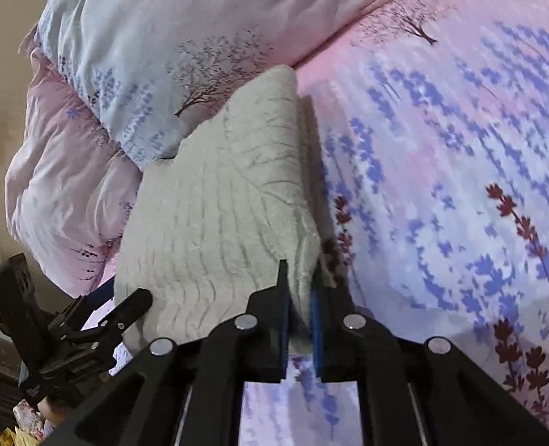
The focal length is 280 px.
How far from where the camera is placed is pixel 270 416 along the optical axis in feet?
0.441

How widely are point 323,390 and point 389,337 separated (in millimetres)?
75

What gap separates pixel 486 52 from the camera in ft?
0.368

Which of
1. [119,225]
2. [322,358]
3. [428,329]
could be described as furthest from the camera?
[119,225]

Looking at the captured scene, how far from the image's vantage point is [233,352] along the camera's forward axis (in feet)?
0.223

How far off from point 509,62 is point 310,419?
0.780 ft

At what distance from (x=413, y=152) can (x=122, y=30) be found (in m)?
0.319

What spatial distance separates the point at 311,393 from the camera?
12.5 centimetres

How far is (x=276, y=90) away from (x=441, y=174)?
12.0cm

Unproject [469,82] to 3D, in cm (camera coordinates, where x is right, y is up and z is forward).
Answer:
(11.5, 8.3, 11.8)

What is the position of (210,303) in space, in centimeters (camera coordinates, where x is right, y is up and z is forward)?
(-3.8, -4.7, 15.4)

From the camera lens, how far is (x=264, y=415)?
0.137 m

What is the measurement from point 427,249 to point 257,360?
8.9 cm

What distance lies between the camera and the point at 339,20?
0.222 meters

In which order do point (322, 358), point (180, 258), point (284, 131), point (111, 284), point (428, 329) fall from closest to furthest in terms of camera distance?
point (322, 358), point (428, 329), point (284, 131), point (180, 258), point (111, 284)

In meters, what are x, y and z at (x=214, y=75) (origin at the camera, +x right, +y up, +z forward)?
(-0.067, 0.155, 0.258)

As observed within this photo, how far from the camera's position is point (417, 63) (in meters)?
0.151

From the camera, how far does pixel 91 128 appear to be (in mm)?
357

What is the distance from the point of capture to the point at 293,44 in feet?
0.773

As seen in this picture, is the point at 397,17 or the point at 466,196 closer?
the point at 466,196

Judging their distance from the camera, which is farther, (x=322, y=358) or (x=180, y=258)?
(x=180, y=258)

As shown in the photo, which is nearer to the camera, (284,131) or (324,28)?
(284,131)

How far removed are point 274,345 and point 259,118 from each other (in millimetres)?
138
